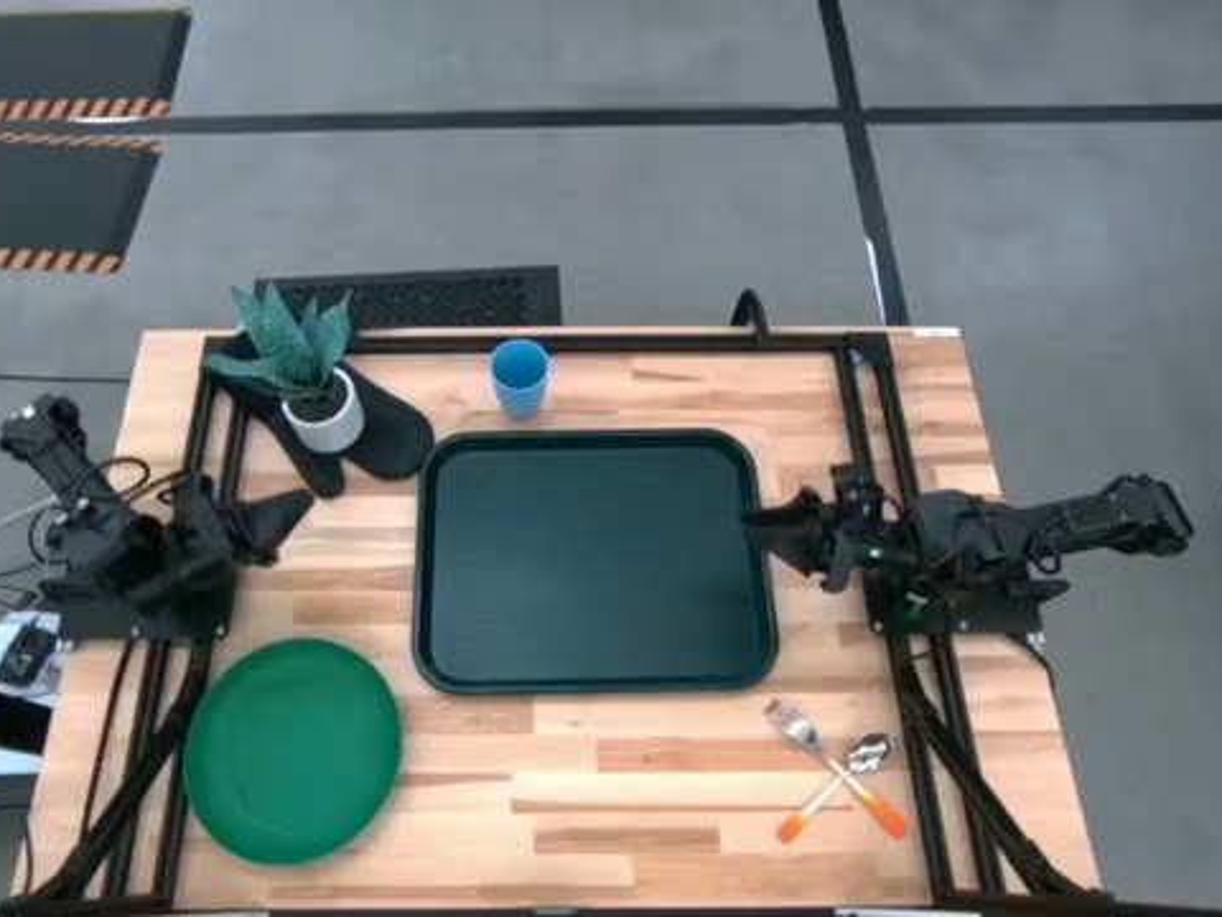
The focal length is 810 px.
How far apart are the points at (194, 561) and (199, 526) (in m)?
0.077
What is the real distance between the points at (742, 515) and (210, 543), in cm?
55.4
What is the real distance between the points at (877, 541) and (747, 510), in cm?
13.7
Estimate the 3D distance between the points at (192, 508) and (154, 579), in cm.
10.7
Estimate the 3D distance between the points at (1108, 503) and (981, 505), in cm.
19.7
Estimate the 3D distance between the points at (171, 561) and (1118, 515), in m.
0.986
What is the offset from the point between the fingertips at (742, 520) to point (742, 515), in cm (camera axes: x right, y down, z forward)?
0.6, -0.4, 2.5
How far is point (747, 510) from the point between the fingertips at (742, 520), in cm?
2.7
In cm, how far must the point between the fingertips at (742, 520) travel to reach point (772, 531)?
4.5
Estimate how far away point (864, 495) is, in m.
0.814
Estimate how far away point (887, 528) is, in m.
0.839
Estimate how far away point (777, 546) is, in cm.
84.1
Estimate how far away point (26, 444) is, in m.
0.904
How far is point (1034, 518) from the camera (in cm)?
86.0
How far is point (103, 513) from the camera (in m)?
0.773
